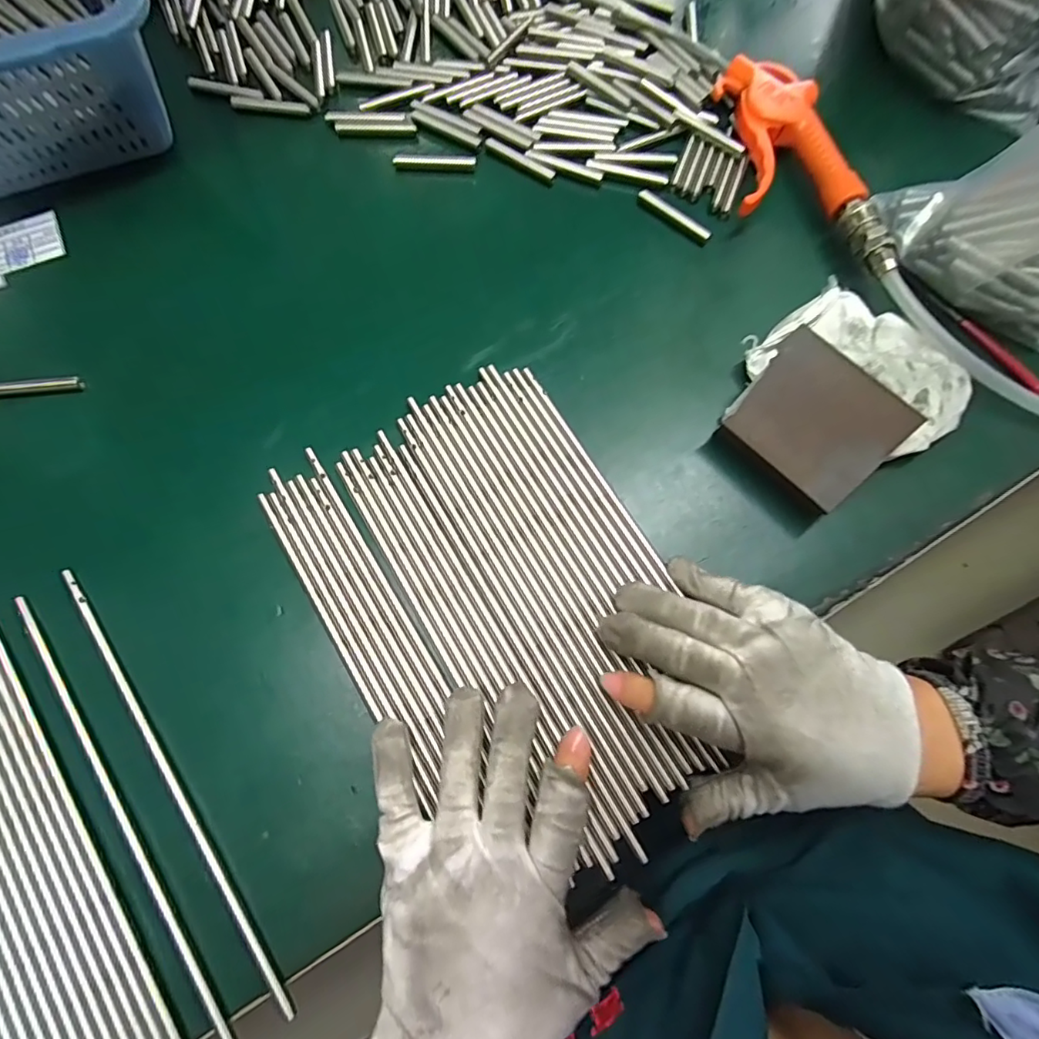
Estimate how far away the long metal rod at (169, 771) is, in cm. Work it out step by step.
Edges: (67, 568), (292, 1019)
Physical size ≈ 25.5 cm
Size in pixels = √((292 − 67)² + (1019 − 568)²) = 504 px
Focal length ≈ 530 px
Distance from the camera = focal length × physical size ÷ size in pixels = 530 × 25.5 ÷ 504 = 26.8 cm
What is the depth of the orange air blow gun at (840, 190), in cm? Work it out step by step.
Edges: (772, 62), (878, 278)
Physical size ≈ 16.1 cm
Size in pixels = √((878 − 772)² + (278 − 62)²) = 241 px
Distance from the camera = focal length × physical size ÷ size in pixels = 530 × 16.1 ÷ 241 = 35.4 cm
